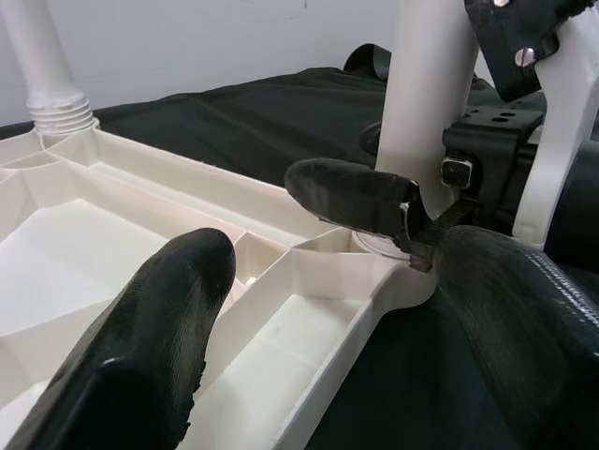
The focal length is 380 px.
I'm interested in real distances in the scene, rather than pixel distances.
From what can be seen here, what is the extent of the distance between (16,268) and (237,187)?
0.15m

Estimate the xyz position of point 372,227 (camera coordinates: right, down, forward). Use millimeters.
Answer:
(25, 0, 138)

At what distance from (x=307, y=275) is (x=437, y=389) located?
0.08 metres

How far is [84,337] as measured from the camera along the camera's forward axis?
61 mm

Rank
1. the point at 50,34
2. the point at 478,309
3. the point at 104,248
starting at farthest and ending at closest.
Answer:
the point at 50,34 → the point at 104,248 → the point at 478,309

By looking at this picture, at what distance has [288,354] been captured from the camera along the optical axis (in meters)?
0.18

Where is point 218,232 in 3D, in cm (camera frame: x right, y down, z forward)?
(-2.3, 0.1, 10.3)

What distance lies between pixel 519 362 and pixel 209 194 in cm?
25.5

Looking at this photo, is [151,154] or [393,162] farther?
[151,154]

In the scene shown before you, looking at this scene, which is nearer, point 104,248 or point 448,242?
point 448,242

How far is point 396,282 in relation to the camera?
0.633ft

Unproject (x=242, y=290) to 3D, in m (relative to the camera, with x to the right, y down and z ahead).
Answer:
(-0.032, 0.034, 0.202)

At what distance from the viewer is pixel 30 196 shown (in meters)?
0.29

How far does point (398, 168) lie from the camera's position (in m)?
0.18

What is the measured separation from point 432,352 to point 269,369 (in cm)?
8.0

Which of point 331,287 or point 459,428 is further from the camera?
point 331,287

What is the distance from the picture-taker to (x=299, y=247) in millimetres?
204

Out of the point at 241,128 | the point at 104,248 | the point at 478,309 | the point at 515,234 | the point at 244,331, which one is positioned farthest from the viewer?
the point at 241,128

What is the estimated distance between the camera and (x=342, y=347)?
15.7cm

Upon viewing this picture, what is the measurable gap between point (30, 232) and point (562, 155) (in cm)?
31.8

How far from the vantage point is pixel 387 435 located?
5.88 inches

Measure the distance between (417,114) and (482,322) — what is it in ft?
0.38

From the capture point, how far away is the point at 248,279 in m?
0.22
